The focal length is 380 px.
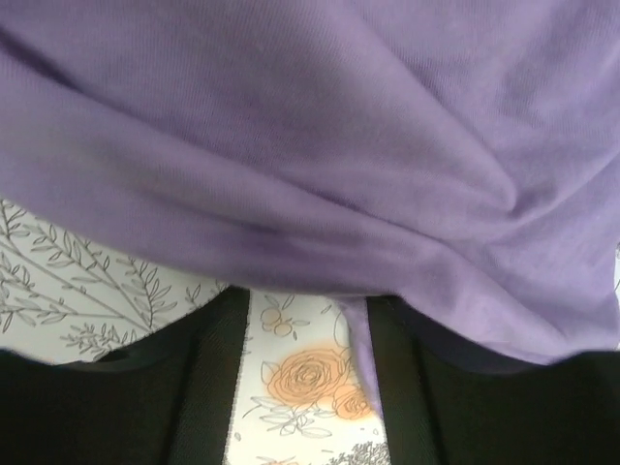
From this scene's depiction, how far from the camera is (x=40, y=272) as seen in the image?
0.133m

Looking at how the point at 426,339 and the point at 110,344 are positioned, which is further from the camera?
the point at 110,344

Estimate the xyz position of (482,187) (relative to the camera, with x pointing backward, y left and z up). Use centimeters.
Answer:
(-13.5, -6.1, 1.8)

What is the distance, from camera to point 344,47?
0.098 metres

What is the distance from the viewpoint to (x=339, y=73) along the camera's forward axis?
10.2 cm

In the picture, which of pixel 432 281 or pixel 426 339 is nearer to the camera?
pixel 426 339

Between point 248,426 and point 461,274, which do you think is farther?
point 248,426

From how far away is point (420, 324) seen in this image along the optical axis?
0.096m

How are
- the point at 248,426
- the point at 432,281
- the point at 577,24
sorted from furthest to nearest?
the point at 248,426 → the point at 432,281 → the point at 577,24

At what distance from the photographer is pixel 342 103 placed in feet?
0.351

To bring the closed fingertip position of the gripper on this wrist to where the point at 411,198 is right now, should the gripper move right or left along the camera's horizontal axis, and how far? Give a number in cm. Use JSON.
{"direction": "right", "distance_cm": 3.6}

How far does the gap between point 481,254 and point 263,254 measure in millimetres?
89

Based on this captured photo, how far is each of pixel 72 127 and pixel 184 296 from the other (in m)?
0.076

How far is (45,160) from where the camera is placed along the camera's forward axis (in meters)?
0.105

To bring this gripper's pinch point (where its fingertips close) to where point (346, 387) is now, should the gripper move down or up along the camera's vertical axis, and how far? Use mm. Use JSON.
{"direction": "down", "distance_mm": 63}

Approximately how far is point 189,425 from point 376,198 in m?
0.087

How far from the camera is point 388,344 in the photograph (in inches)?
3.98

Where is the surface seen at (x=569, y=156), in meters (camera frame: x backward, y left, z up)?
(-0.135, -0.093, 0.029)

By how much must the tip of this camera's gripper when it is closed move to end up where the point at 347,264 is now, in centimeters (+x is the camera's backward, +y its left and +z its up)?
(1.3, -1.5, 0.9)

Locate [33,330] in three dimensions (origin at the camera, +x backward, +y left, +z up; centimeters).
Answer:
(-14.3, 10.5, -3.6)

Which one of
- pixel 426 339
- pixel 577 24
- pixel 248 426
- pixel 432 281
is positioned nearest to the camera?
pixel 426 339

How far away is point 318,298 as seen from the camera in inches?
6.67

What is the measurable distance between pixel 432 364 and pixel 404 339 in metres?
0.018

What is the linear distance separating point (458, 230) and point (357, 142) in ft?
0.179

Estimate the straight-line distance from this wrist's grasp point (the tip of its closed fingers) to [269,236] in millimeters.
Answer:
31

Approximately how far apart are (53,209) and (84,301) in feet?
0.142

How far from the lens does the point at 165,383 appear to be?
63 mm
